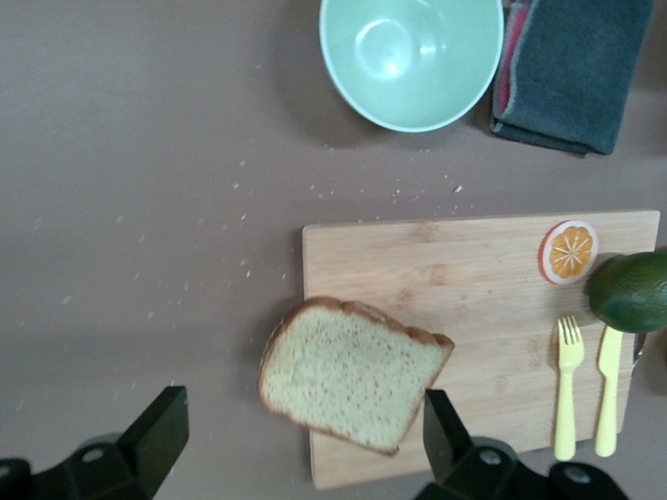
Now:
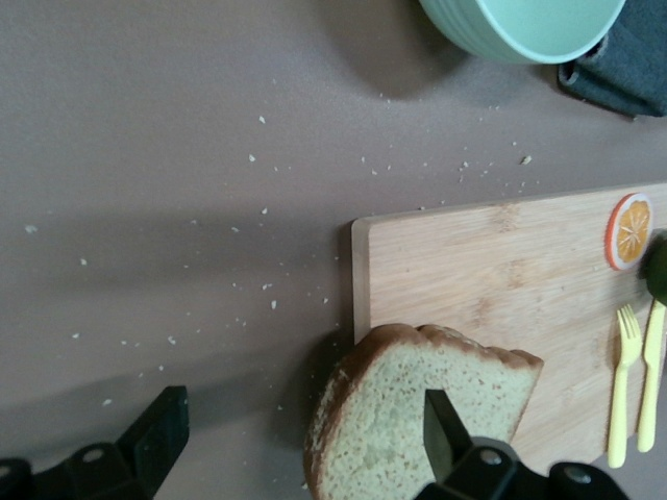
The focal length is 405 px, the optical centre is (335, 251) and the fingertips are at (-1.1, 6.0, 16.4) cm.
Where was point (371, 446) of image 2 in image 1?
[301, 373]
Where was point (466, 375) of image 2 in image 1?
[375, 339]
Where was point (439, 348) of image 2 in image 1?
[350, 316]
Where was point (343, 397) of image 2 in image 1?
[276, 335]
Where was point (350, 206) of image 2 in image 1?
[303, 217]
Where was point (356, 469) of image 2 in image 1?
[286, 383]
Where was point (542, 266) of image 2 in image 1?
[466, 271]
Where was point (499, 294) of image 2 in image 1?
[421, 288]
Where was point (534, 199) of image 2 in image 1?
[455, 219]
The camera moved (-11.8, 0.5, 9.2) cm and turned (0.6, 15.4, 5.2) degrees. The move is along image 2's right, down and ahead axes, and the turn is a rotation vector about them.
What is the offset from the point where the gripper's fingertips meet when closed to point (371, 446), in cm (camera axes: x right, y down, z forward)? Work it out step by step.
Same point in image 1: (301, 373)
Lens distortion: small
With the camera's turn undone = (301, 373) rotated by (-0.6, -15.4, -5.2) degrees = (198, 393)
Parallax in x = 198 - 371 = -173 px
Pixels from centre = 198 - 335 = -137 px
Depth = (focal length * move right - pixels from centre * move ahead) / parallax = (405 * (-11.8) - (-137) * 9.2) / (-173) = (-4779 - (-1260.4)) / (-173) = -3518.6 / (-173) = 20.3 cm
Right of the camera = (x - centre x) * depth / focal length = (371 - 335) * 20.3 / 405 = 1.8 cm
Down from the camera = (y - centre y) * depth / focal length = (446 - 251) * 20.3 / 405 = 9.8 cm
From the fingertips = (right, down, depth) - fingertips = (1.8, 9.8, 20.3) - (-1.1, 6.0, 16.4) = (2.9, 3.8, 3.9) cm
Would closing now pinch that exact spot? no
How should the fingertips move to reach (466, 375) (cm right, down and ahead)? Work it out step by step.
Same point in image 1: (375, 339)
Lens distortion: small
With the camera's turn undone = (375, 339) rotated by (-0.6, -15.4, -5.2) degrees = (274, 345)
Parallax in x = 274 - 466 = -192 px
Pixels from centre = 274 - 335 = -61 px
Depth = (focal length * move right - pixels from centre * move ahead) / parallax = (405 * (-11.8) - (-61) * 9.2) / (-192) = (-4779 - (-561.2)) / (-192) = -4217.8 / (-192) = 22.0 cm
Right of the camera = (x - centre x) * depth / focal length = (466 - 335) * 22.0 / 405 = 7.1 cm
Down from the camera = (y - centre y) * depth / focal length = (375 - 251) * 22.0 / 405 = 6.7 cm
From the fingertips = (right, down, depth) - fingertips = (7.1, 6.7, 22.0) - (-1.1, 6.0, 16.4) = (8.2, 0.7, 5.6) cm
Would closing now pinch that exact spot? no
